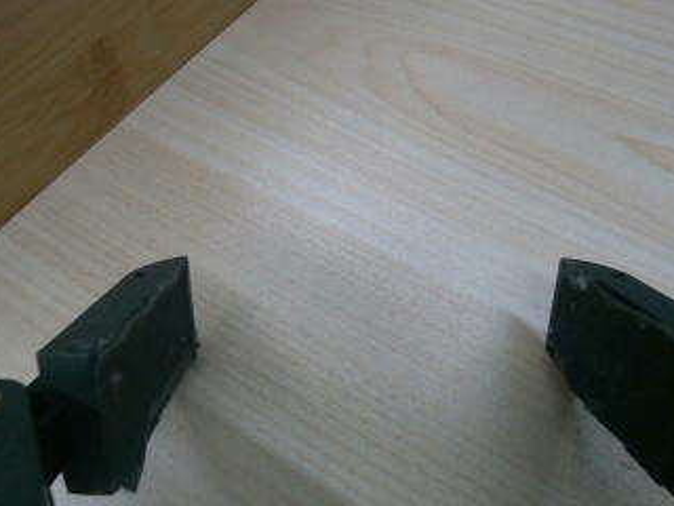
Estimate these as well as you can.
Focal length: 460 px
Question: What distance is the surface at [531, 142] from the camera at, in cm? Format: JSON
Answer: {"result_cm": 13.3}

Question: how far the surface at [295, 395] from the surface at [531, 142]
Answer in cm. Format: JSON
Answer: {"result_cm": 9.7}

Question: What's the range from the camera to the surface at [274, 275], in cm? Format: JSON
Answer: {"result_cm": 11.1}

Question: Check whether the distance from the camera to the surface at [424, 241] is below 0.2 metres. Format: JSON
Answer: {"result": true}

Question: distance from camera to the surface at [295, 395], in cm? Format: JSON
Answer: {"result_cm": 9.7}

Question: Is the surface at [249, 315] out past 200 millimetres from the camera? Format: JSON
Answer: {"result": false}

